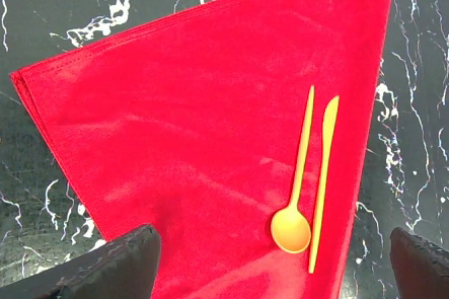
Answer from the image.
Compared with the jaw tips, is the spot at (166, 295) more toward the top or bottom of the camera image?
bottom

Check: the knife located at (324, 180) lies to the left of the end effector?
no

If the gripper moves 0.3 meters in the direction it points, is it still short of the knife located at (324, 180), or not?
no

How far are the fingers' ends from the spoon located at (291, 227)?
0.233 meters

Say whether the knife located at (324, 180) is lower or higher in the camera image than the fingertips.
higher

